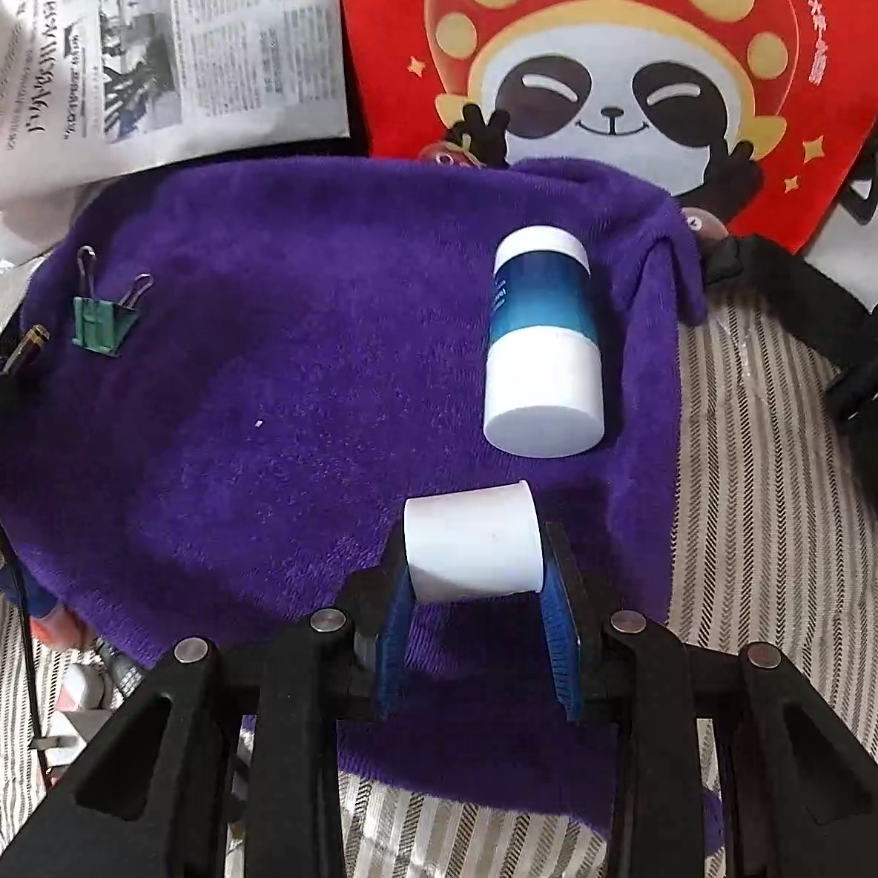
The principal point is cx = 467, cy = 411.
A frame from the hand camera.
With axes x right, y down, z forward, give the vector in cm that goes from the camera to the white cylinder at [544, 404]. (1.8, -0.4, 12.0)
